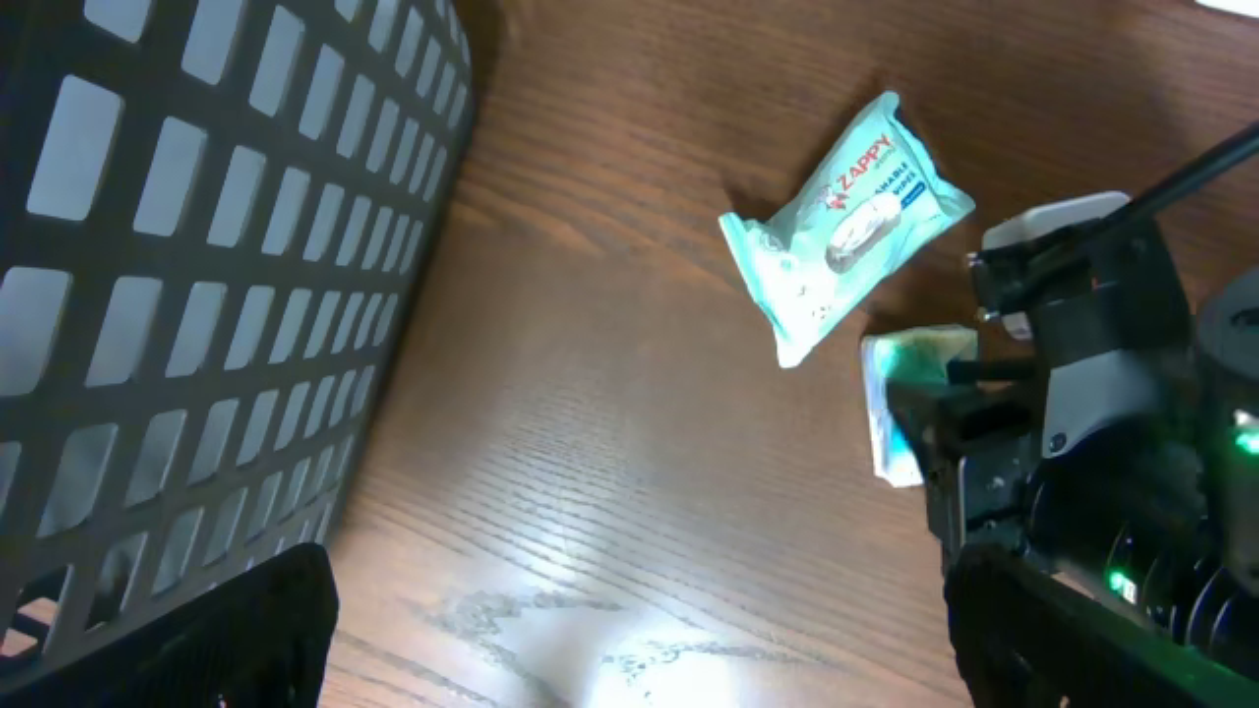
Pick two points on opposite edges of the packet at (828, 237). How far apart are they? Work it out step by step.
True span ≈ 10.3 cm
Opposite edges: (752, 296), (929, 161)
Span in pixels = √((929 - 752)² + (296 - 161)²) = 223 px
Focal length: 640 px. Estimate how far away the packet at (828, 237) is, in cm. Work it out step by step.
Depth = focal length · true span / span in pixels = 640 · 10.3 / 223 = 29.6 cm
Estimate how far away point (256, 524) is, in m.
0.250
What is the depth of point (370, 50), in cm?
20.6
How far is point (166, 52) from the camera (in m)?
0.130
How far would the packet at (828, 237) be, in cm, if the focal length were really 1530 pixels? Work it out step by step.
Depth = focal length · true span / span in pixels = 1530 · 10.3 / 223 = 70.7 cm
